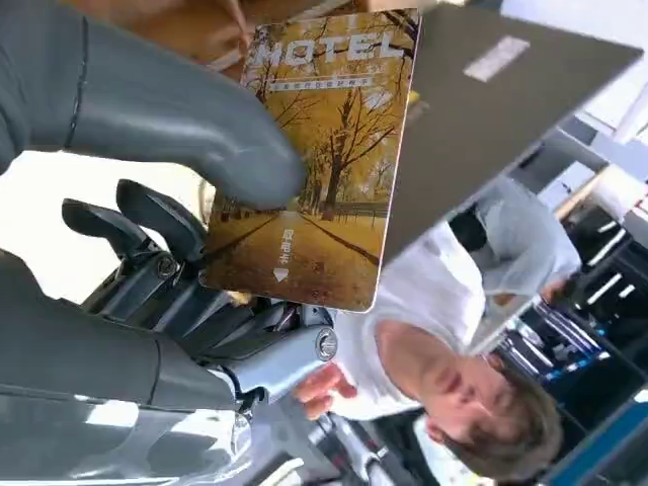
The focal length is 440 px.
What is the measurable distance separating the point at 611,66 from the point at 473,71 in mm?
115

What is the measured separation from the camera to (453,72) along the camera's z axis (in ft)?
1.507

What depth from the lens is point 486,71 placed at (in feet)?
1.454

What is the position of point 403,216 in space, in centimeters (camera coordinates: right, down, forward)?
(6.7, -2.3, 37.9)

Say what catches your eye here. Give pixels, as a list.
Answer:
- card (322,153)

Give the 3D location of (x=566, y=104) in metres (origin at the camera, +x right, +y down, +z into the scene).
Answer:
(0.207, -0.119, 0.388)

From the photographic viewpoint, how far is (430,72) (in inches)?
18.45

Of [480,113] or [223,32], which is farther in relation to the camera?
[480,113]

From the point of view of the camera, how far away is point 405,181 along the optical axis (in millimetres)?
399

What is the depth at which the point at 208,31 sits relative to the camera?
0.264 m

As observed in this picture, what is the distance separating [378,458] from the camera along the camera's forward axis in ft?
6.342

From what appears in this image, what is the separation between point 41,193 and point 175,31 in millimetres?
220

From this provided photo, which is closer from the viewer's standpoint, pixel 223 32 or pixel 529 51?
pixel 223 32

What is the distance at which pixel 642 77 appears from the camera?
55.4cm

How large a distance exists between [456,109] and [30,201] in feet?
1.338

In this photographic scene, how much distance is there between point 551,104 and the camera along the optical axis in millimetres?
394

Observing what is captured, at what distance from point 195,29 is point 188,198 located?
0.288 metres
